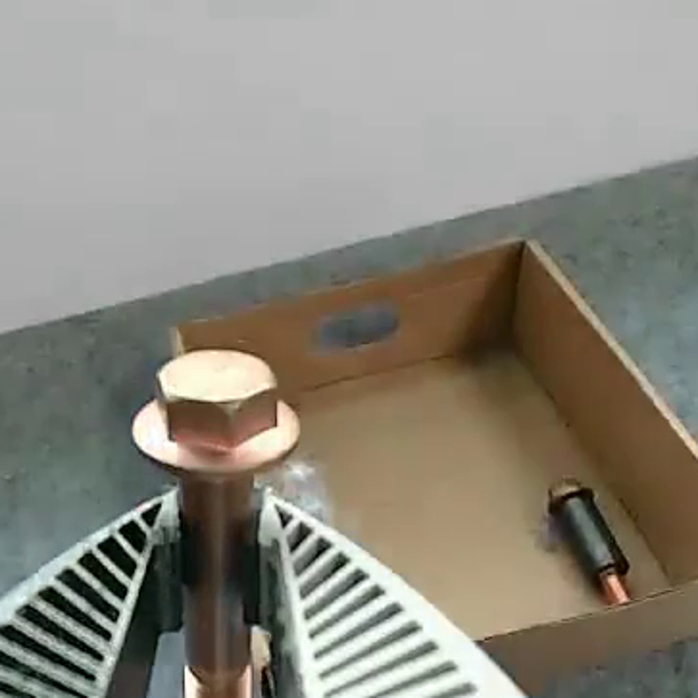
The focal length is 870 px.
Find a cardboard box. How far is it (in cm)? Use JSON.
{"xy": [454, 387], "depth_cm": 45.6}
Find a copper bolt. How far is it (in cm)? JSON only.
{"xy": [220, 425], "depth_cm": 10.9}
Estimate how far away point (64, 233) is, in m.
0.497
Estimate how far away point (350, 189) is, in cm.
52.4
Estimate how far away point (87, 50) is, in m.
0.430
